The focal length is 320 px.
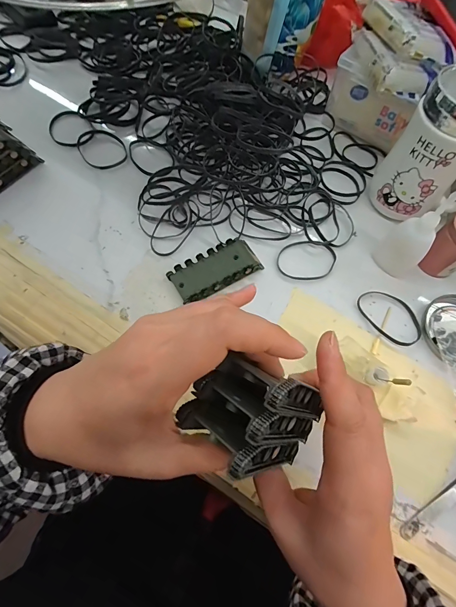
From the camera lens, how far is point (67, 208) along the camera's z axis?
370mm

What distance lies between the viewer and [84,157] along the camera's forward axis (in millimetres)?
400

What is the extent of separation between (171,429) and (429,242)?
0.974ft

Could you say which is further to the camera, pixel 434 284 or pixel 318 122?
pixel 318 122

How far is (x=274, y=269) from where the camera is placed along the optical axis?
1.146ft

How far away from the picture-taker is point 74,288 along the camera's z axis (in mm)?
332

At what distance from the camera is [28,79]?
17.90 inches

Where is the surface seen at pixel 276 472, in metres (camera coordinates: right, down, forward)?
(0.030, 0.105, 0.198)

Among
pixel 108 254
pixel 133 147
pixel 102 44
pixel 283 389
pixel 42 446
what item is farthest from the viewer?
pixel 102 44

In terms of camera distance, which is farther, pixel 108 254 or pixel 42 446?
pixel 108 254

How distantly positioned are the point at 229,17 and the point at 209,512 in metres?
0.768

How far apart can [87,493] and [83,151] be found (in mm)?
387

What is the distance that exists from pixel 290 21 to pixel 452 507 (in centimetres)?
55.5

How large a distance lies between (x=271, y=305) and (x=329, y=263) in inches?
3.36

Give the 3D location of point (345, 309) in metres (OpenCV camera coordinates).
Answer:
(0.125, 0.006, 0.337)

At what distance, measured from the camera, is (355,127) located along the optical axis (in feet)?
1.406

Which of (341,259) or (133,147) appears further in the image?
(133,147)

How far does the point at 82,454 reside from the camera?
154 millimetres

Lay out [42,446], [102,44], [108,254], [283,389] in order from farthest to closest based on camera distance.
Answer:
1. [102,44]
2. [108,254]
3. [42,446]
4. [283,389]

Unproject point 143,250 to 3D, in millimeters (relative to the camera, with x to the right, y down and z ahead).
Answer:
(-94, -58, 353)

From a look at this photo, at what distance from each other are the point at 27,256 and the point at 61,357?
196 mm

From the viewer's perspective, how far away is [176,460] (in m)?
0.162

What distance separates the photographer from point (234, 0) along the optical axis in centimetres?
55.4
